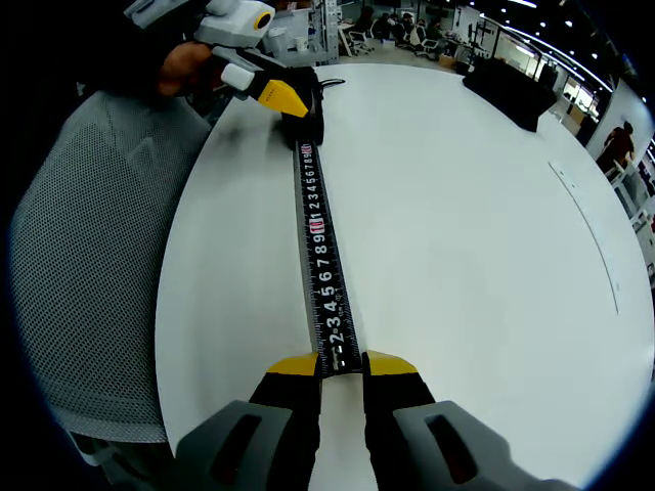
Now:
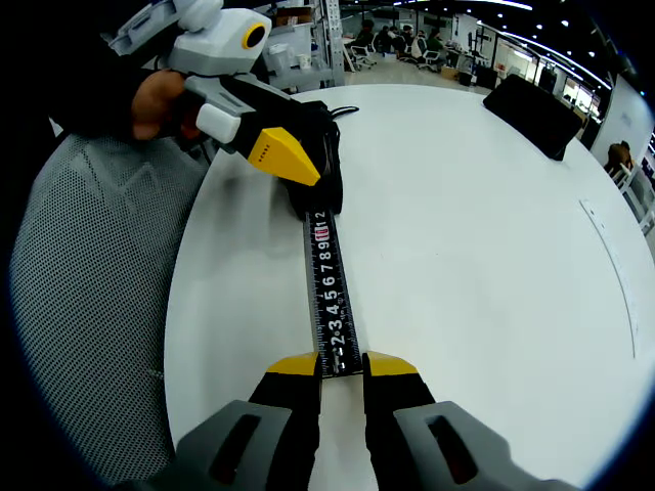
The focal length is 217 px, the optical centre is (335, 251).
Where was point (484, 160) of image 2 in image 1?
[453, 120]
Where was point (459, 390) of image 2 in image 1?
[422, 273]
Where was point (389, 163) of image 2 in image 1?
[366, 117]
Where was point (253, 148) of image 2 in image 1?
[262, 92]
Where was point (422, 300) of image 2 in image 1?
[385, 201]
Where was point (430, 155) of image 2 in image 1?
[402, 114]
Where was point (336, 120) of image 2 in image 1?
[325, 87]
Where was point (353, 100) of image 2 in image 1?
[343, 75]
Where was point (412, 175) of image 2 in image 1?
[385, 125]
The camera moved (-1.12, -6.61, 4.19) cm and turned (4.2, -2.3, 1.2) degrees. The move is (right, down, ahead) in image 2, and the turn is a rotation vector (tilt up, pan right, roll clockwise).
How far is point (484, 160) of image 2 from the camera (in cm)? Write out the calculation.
In image 1: (453, 120)
Lens distortion: too large to triangulate
Depth by eye ≈ 22.5 cm
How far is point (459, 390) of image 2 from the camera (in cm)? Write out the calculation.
In image 1: (422, 273)
Lens distortion: too large to triangulate
Depth by eye ≈ 10.5 cm
